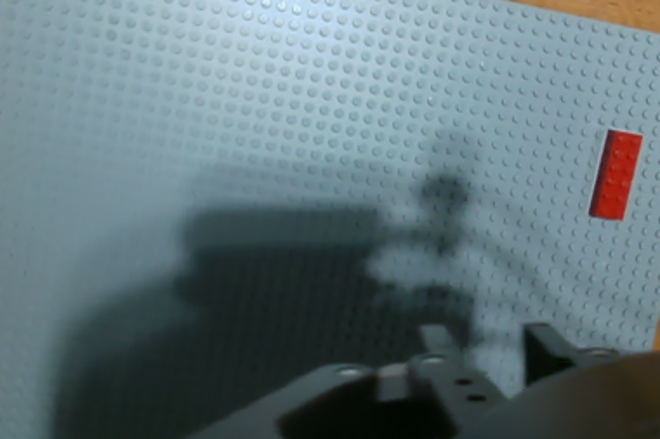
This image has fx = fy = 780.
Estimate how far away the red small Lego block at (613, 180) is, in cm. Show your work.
Real span ~ 4.7 cm
Edge pixels: (605, 217), (625, 133)
Span in pixels = sqrt((625 - 605)**2 + (217 - 133)**2) = 86 px
Distance = focal length * real span / span in pixels = 780 * 4.7 / 86 = 42.6 cm
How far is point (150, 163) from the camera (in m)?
0.40
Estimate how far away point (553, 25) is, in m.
0.42
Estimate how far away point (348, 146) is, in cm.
41.6
